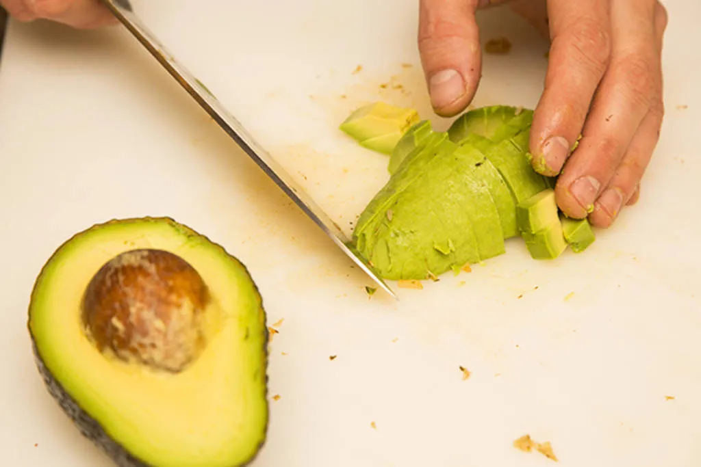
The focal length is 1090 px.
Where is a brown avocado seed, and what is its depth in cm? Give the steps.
Position in the image: (146, 310)
Edge pixels: (92, 280), (204, 340)
Span in the image = √((204 - 92)² + (340 - 280)²) = 127 px
Actual span ≈ 3.5 cm
Depth = focal length × actual span / span in the image = 1090 × 3.5 / 127 = 30.0 cm
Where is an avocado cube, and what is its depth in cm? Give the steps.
Position in the image: (378, 122)
Edge pixels: (340, 128), (417, 117)
Span in the image = √((417 - 340)² + (128 - 117)²) = 78 px
Actual span ≈ 2.9 cm
Depth = focal length × actual span / span in the image = 1090 × 2.9 / 78 = 40.5 cm
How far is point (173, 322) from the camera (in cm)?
29.6
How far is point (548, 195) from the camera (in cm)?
37.2
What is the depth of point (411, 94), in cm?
43.1
